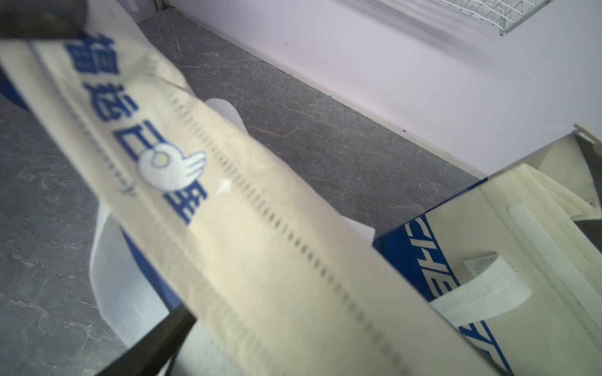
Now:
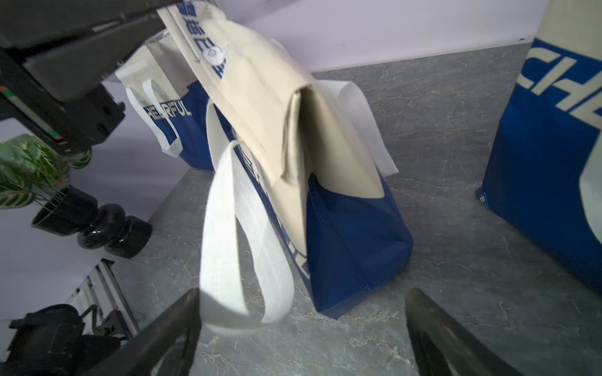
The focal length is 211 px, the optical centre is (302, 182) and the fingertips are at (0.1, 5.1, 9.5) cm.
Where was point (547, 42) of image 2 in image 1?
[430, 226]
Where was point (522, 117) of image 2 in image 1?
[399, 246]
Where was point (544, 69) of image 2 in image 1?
[421, 236]
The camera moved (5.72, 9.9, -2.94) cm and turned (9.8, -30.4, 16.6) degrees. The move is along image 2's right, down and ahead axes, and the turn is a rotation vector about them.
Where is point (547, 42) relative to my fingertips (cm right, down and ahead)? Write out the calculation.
In image 1: (430, 226)
Lens distortion: small
Corrected for the turn = (430, 226) rotated by (-9.8, 30.4, -16.6) degrees = (740, 220)
Shift in x = 740 - 547 = 193 px
Pixels from centre = 740 - 302 = 438 px
Depth = (focal length · move right - pixels from centre · move ahead) / shift = (211 · 5.72 - 438 · (-2.94)) / 193 = (1206.92 - (-1287.72)) / 193 = 2494.64 / 193 = 12.9 cm
Right of the camera ≈ 15.1 cm
Down from the camera ≈ -8.0 cm
From the fingertips = (right, down, depth) - fingertips = (15.1, -8.0, 12.9) - (0.1, 5.1, 9.5) = (15.0, -13.1, 3.4) cm
Between the fingers? no
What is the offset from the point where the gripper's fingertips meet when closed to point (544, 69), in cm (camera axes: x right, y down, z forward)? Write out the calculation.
In image 1: (421, 236)
Lens distortion: small
Corrected for the turn = (421, 236) rotated by (-9.8, 30.4, -16.6) degrees = (722, 242)
Shift in x = 722 - 544 = 178 px
Pixels from centre = 722 - 302 = 420 px
Depth = (focal length · move right - pixels from centre · move ahead) / shift = (211 · 5.72 - 420 · (-2.94)) / 178 = (1206.92 - (-1234.8)) / 178 = 2441.72 / 178 = 13.7 cm
Right of the camera ≈ 15.8 cm
Down from the camera ≈ -6.9 cm
From the fingertips = (right, down, depth) - fingertips = (15.8, -6.9, 13.7) - (0.1, 5.1, 9.5) = (15.7, -12.0, 4.2) cm
Between the fingers? no
